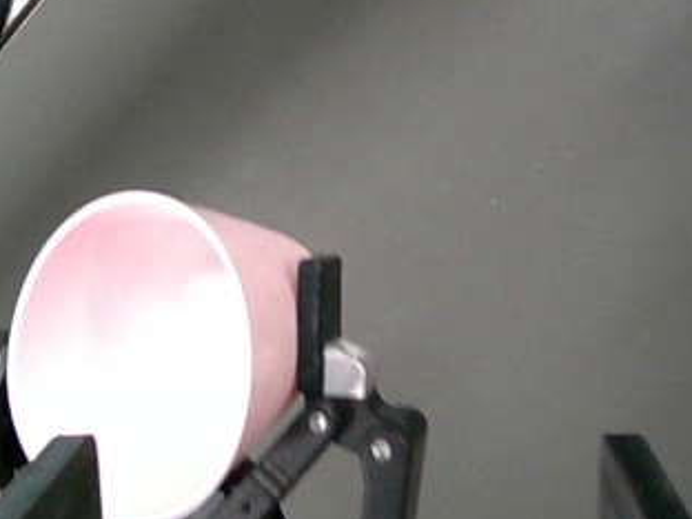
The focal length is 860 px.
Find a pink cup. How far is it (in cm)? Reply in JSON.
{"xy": [154, 313], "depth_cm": 25.8}
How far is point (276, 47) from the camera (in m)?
0.66
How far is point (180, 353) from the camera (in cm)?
26.0
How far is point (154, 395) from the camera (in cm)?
25.2
